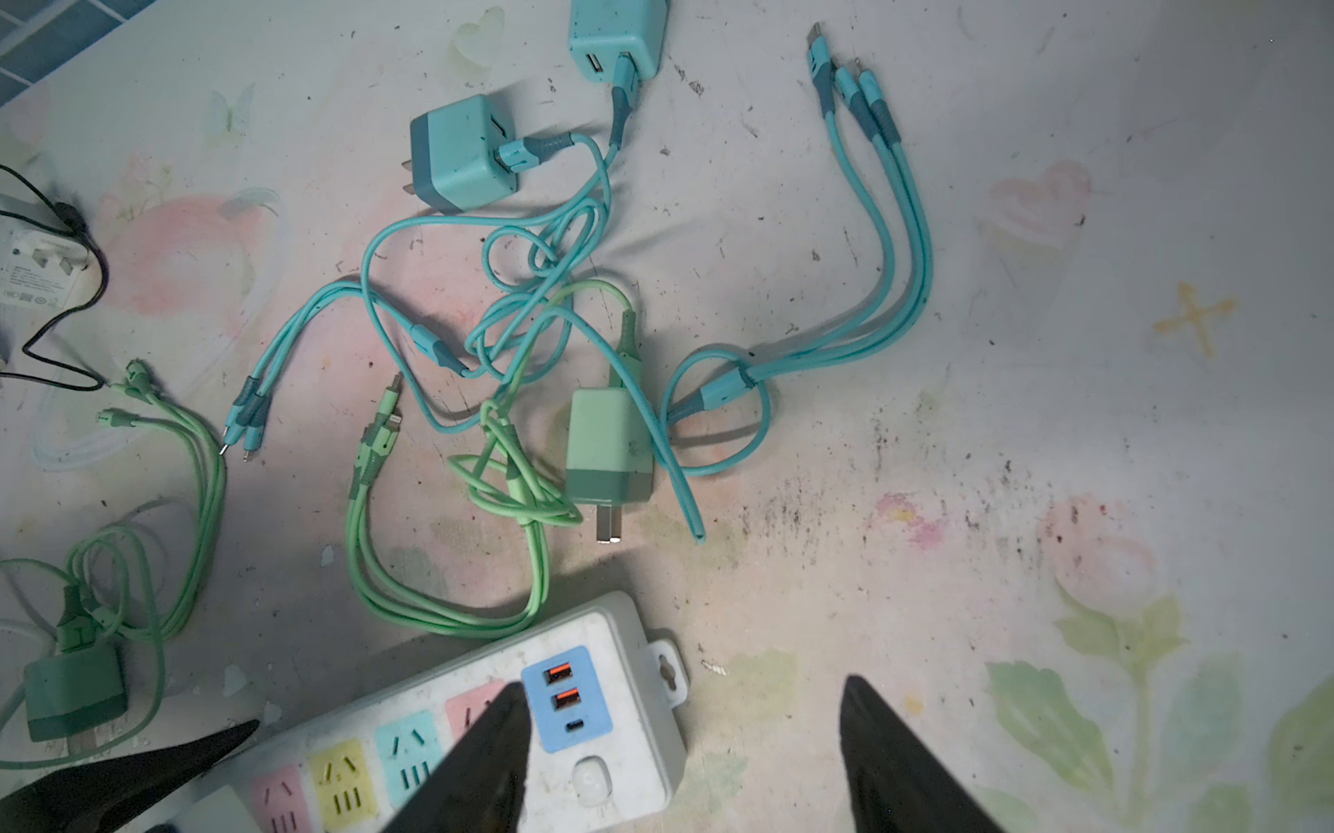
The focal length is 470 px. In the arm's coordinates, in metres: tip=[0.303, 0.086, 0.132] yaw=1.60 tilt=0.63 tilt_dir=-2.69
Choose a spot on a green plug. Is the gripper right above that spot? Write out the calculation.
Green plug: pixel (608, 458)
Where the gripper would land: (751, 583)
Gap right in the picture ≈ -0.050 m
Gap up in the picture ≈ 0.051 m
Picture right, in the arm's axes = (cos(yaw), sin(yaw)) = (cos(1.60), sin(1.60)) = (-0.029, 1.000)
Picture up, in the arm's axes = (-sin(yaw), cos(yaw)) = (-1.000, -0.029)
Move = gap right × picture right + gap up × picture up = -0.050 × (-0.029, 1.000) + 0.051 × (-1.000, -0.029) = (-0.050, -0.051) m
New position = tip + move = (0.303, 0.086) + (-0.050, -0.051) = (0.253, 0.035) m
Length of the move = √((-0.050)² + (-0.051)²) = 0.071 m
Lined up (within 0.02 m)? 0.071 ≥ 0.02, so no
